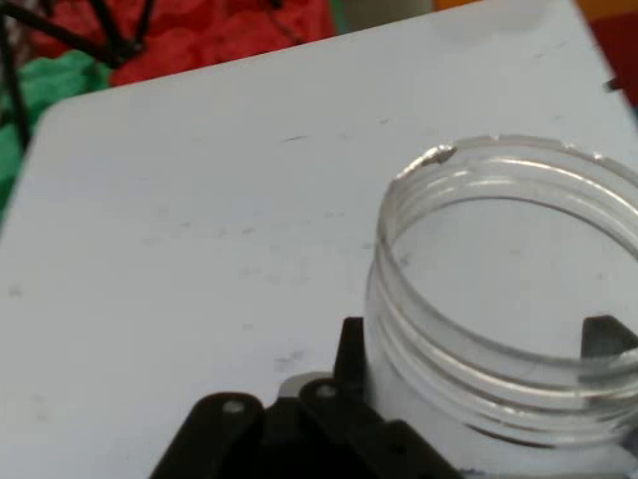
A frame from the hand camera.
<question>What is the distance between the camera and point (21, 308)?
[A] 107 centimeters
[B] 266 centimeters
[C] 68 centimeters
[D] 169 centimeters</question>
<answer>[C] 68 centimeters</answer>
<question>What is the distance between the camera and point (266, 289)?
[A] 41 centimeters
[B] 63 centimeters
[C] 26 centimeters</question>
<answer>[B] 63 centimeters</answer>
<question>What is the distance between the camera and point (570, 140)?
[A] 32 centimeters
[B] 66 centimeters
[C] 16 centimeters</question>
<answer>[B] 66 centimeters</answer>
<question>What is the distance between the camera and point (157, 22)?
[A] 108 centimeters
[B] 76 centimeters</question>
<answer>[A] 108 centimeters</answer>
<question>What is the distance between the camera and point (327, 54)?
[A] 42 centimeters
[B] 84 centimeters</question>
<answer>[B] 84 centimeters</answer>
<question>What is the distance between the camera and point (206, 44)?
[A] 104 centimeters
[B] 223 centimeters</question>
<answer>[A] 104 centimeters</answer>
<question>depth from camera for point (176, 121)
[A] 82 centimeters
[B] 53 centimeters</question>
<answer>[A] 82 centimeters</answer>
<question>Please determine how far apart point (157, 22) and point (570, 140) are.
[A] 46 centimeters
[B] 65 centimeters</question>
<answer>[B] 65 centimeters</answer>
